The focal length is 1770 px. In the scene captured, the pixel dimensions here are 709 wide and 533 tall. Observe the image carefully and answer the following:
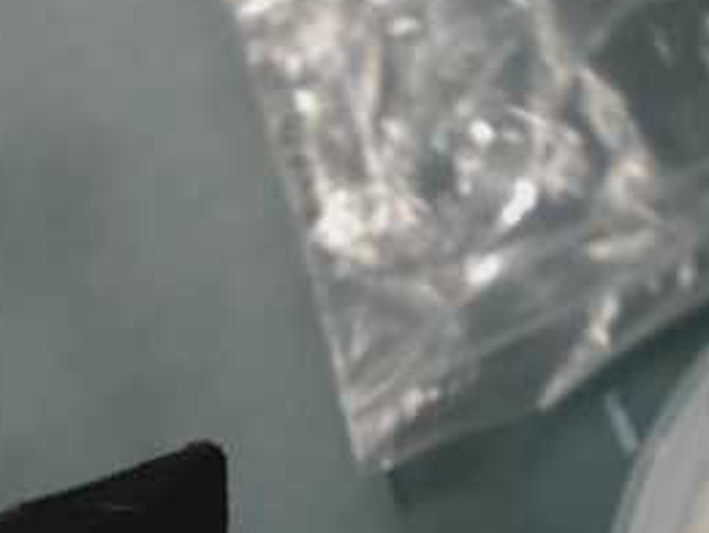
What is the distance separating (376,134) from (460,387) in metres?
0.08

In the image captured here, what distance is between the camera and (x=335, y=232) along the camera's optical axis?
1.424ft

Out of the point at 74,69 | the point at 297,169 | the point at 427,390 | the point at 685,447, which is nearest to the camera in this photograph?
the point at 685,447

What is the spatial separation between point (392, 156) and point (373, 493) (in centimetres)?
9.2

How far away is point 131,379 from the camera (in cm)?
44.2

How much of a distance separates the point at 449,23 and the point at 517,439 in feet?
0.40

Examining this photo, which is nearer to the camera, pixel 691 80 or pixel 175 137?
pixel 691 80

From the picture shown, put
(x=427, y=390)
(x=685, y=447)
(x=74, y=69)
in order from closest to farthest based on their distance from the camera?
1. (x=685, y=447)
2. (x=427, y=390)
3. (x=74, y=69)

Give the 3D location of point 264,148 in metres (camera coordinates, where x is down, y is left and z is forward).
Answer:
(-0.030, 0.023, 0.464)

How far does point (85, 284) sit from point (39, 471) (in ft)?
0.18

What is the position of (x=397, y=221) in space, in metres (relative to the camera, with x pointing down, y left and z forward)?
(-0.011, -0.010, 0.425)

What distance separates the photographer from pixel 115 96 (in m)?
0.50

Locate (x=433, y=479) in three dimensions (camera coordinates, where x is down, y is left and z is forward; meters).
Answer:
(0.046, -0.017, 0.382)

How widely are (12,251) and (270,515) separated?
132 millimetres

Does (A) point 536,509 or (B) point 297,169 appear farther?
(B) point 297,169

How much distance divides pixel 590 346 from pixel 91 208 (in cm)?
16.3

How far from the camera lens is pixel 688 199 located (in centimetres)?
38.8

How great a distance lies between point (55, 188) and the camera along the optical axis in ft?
1.62

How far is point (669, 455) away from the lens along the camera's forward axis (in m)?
0.34

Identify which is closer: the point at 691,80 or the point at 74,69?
the point at 691,80

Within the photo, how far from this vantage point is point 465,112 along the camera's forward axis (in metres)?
0.43

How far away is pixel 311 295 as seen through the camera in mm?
428

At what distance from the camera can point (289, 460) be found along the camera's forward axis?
40.4cm
